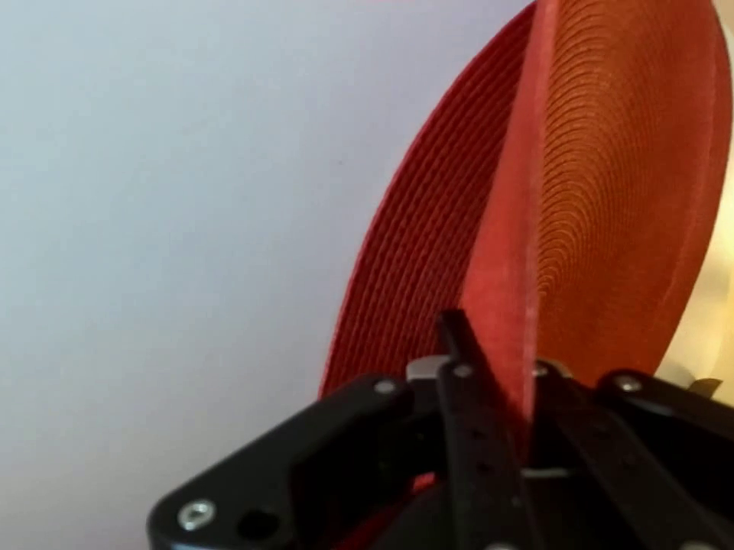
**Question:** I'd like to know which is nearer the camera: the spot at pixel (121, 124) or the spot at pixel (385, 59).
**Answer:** the spot at pixel (121, 124)

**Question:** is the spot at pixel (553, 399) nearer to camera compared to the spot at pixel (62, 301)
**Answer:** yes

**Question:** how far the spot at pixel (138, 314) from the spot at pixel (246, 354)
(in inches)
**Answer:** 1.6 inches

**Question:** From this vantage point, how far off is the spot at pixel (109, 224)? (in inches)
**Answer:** 5.6 inches

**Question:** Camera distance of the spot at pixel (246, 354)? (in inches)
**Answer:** 7.3 inches

